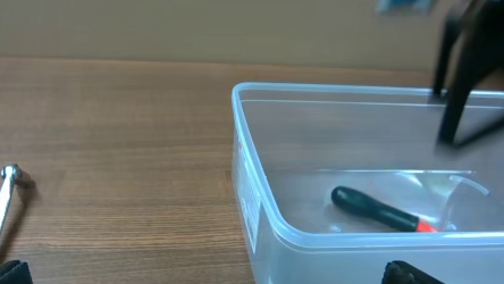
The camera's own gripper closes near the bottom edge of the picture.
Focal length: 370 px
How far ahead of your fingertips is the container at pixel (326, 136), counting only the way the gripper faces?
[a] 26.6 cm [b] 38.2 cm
a
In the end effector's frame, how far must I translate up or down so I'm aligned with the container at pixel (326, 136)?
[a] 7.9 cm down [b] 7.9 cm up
a
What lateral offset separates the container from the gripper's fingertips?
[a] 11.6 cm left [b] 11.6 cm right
b
